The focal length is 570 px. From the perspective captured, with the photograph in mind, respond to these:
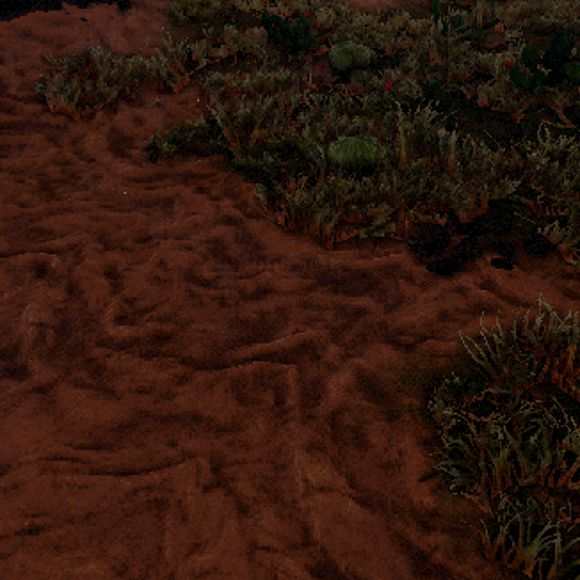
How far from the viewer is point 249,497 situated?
1669 millimetres

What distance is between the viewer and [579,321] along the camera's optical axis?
221cm

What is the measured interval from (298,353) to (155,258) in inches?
37.6

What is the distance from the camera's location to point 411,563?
1482 mm

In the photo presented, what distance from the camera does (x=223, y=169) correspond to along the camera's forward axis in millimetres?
3472

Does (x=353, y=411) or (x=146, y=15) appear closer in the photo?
(x=353, y=411)

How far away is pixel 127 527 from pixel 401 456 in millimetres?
829

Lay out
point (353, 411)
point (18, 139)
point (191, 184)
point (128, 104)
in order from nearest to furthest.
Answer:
point (353, 411) < point (191, 184) < point (18, 139) < point (128, 104)

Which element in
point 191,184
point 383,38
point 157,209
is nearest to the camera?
point 157,209

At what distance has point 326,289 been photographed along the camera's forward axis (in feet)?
8.16

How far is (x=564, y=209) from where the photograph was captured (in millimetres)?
2794

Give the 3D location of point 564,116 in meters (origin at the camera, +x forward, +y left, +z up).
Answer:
(3.75, -1.85, 1.16)

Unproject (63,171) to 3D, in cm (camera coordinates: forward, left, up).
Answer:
(363, 140, 73)

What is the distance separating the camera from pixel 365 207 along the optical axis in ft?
9.18

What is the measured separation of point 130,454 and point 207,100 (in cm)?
332

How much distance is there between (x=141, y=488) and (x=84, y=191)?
2190 mm

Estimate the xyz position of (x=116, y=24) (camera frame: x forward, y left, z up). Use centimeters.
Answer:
(561, 165, 255)

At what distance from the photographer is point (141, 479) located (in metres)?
1.72

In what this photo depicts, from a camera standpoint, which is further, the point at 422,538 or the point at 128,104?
the point at 128,104

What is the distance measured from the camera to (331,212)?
9.30ft

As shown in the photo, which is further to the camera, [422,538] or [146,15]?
[146,15]

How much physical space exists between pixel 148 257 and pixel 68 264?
38 cm

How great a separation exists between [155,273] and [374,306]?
3.33 ft
